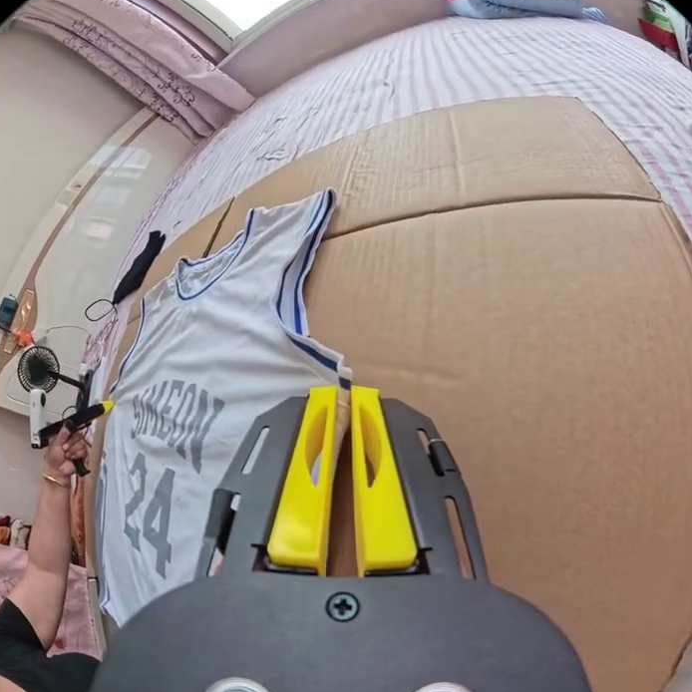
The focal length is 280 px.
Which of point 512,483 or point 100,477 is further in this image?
point 100,477

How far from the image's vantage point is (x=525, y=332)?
0.567ft

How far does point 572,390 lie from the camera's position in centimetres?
14.1

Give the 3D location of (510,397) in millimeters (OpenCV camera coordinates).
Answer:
(106, 30, 161)

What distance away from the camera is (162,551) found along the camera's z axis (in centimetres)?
26.2

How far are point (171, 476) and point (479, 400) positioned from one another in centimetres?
37.3

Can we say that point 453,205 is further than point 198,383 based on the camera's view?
No

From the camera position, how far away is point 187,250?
627mm

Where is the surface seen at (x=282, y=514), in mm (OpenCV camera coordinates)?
(-16, 42, 62)

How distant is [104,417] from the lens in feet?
1.98

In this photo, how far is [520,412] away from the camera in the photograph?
0.504 ft

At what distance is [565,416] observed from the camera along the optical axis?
13.8cm

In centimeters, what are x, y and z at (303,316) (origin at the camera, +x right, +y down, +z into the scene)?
(-4.2, -3.0, 28.0)

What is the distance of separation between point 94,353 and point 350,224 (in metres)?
1.29

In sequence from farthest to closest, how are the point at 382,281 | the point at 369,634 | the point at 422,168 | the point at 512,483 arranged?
the point at 422,168
the point at 382,281
the point at 512,483
the point at 369,634

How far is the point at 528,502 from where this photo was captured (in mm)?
128

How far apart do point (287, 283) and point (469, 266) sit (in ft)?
0.59

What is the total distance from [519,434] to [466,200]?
222 mm

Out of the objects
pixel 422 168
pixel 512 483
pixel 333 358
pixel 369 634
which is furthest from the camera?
pixel 422 168

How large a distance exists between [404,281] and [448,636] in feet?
0.79

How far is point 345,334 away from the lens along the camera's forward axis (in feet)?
0.83

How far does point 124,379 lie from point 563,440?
0.78 metres

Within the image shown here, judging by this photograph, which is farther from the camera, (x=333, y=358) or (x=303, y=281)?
(x=303, y=281)
